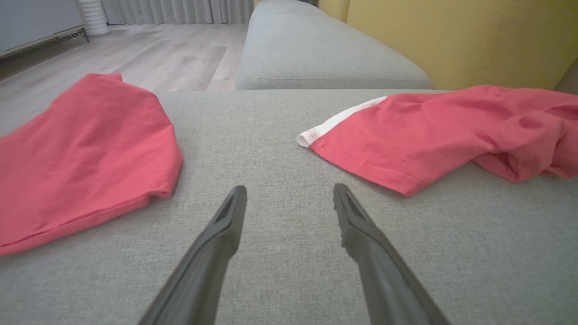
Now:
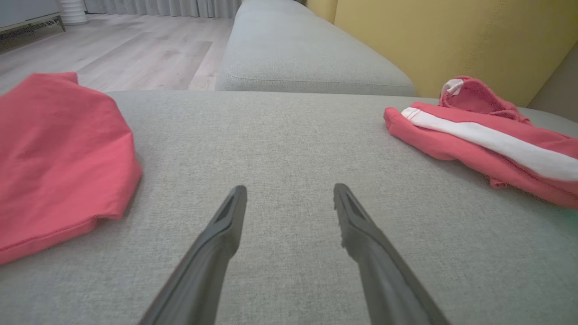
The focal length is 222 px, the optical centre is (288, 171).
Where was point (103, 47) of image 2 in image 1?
[125, 56]
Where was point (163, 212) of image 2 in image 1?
[204, 192]
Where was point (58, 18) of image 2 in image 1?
[82, 30]
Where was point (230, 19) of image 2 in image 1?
[243, 23]
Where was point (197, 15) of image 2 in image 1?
[211, 22]
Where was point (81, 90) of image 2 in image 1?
[129, 88]
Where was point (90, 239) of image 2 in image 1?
[143, 213]
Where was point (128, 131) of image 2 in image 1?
[169, 123]
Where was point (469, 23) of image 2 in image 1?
[484, 15]
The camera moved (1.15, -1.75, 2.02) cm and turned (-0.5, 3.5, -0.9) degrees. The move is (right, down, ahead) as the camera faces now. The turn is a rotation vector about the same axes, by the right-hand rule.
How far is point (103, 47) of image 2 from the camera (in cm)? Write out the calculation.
Match in image 1: (125, 56)
Lens distortion: too large to triangulate
Estimated depth ≈ 169.1 cm
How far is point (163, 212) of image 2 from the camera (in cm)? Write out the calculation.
Match in image 1: (204, 192)
Lens distortion: small
Without the rotation = (204, 192) rotated by (0.5, -3.5, 0.9) degrees = (188, 189)
Disparity in x = 188 - 163 = 25 px
Pixels from centre = 188 - 288 = -100 px
Depth = (focal length · move right - pixels from centre · move ahead) / disparity = (222 · 1.15 - (-100) · 2.02) / 25 = (255.3 - (-202)) / 25 = 457.3 / 25 = 18.3 cm
